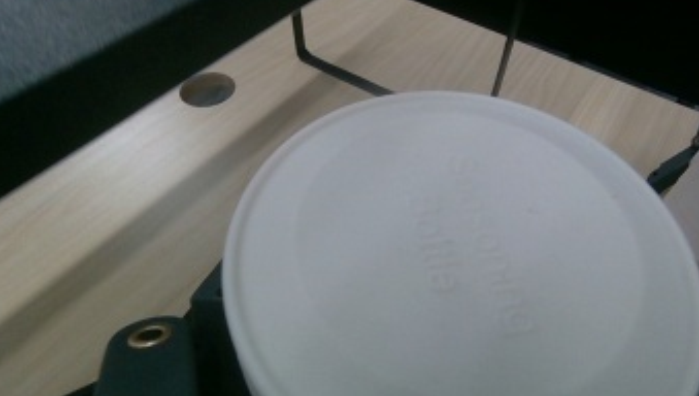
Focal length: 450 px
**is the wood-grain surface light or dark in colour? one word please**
light

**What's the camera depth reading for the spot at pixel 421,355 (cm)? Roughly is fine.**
6 centimetres

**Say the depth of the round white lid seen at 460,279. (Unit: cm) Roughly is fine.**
7 centimetres

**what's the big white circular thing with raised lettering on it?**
it looks like the lid of a seasoning bottle.

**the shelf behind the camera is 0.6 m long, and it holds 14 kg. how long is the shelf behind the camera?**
0.6 m long

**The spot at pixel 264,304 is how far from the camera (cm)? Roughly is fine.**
7 centimetres

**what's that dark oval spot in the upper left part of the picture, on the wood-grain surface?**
looks like a round hole

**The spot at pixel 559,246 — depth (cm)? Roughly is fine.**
7 centimetres

